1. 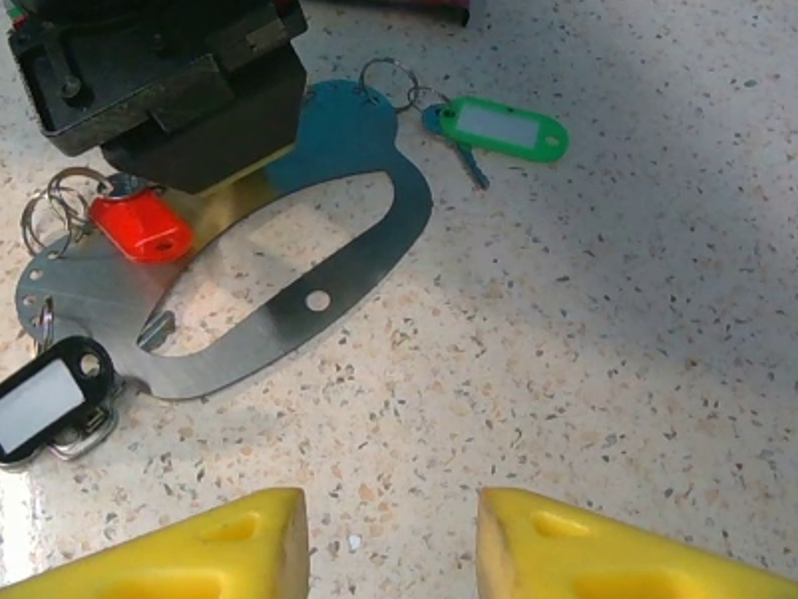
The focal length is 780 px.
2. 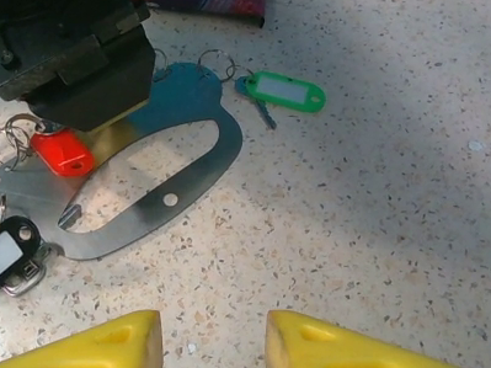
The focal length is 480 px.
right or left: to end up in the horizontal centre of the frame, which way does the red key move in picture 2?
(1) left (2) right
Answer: (2)
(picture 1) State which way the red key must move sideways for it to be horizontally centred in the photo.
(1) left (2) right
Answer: (2)
